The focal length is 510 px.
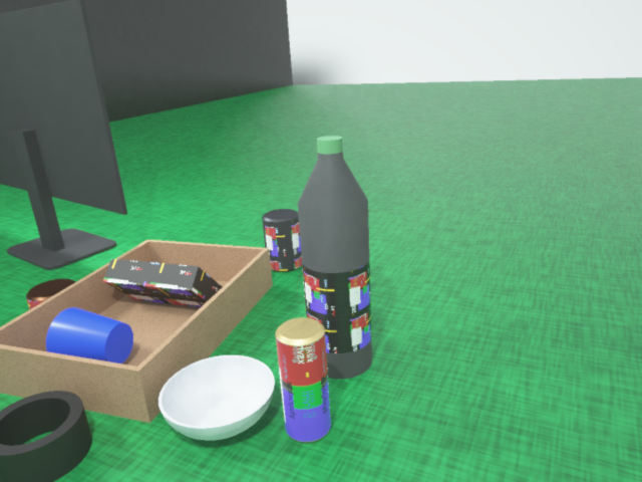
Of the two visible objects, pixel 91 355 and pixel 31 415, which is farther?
pixel 91 355

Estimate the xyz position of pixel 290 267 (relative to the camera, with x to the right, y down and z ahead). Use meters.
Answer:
(-0.060, 0.052, 1.001)

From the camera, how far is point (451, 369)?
684 millimetres

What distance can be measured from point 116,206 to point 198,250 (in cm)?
18.1

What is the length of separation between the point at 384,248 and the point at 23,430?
0.720 metres

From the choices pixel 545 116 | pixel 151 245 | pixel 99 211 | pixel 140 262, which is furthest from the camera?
pixel 545 116

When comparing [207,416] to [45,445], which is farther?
[207,416]

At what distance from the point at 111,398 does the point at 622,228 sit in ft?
3.486

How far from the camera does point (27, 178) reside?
1.118 meters

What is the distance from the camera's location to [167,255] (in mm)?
997

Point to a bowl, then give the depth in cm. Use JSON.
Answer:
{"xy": [217, 397], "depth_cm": 65.1}

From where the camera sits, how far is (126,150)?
7.835 ft

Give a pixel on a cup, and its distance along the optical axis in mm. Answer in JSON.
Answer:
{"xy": [89, 336], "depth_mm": 687}

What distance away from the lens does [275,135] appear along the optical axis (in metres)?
2.540

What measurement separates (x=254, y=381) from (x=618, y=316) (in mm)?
560

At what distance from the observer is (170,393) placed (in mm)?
619

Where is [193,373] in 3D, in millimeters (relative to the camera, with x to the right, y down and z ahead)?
(-163, 169, 653)

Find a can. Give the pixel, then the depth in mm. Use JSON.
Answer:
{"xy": [283, 239], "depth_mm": 977}

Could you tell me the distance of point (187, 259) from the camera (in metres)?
0.985

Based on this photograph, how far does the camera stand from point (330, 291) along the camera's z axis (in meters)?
0.632
